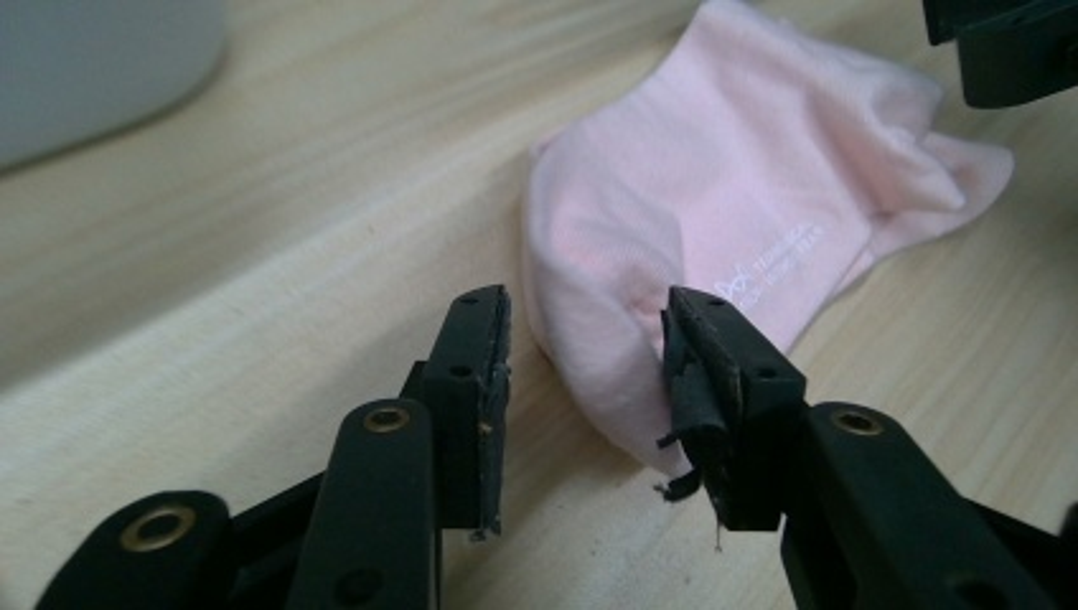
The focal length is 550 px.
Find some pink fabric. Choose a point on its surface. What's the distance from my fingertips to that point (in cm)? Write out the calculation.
Where the fingertips would meet: at (585, 341), depth ≈ 11.4 cm
Pink fabric: at (766, 171), depth ≈ 16.5 cm
Ahead = object depth − fingertip depth = 16.5 − 11.4 = 5.1 cm
Right of the fingertips ≈ 5.9 cm
Down from the fingertips ≈ -4.8 cm
Straight-line distance = √(ahead² + right² + down²) = √(5.1² + 5.9² + (-4.8)²) = 9.2 cm
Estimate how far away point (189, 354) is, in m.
0.108
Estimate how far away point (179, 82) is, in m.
0.123
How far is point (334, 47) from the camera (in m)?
0.146
